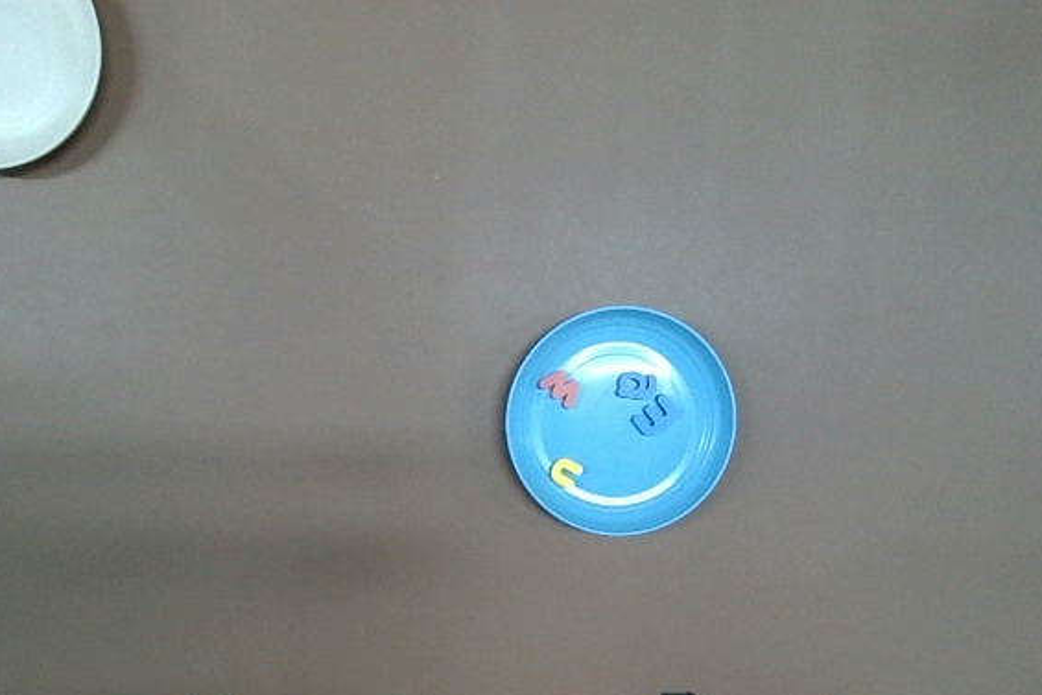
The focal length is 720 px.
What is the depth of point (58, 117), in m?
0.586
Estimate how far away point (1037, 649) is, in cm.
66.2
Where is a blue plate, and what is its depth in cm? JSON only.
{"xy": [624, 400], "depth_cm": 62.4}
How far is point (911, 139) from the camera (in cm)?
60.1
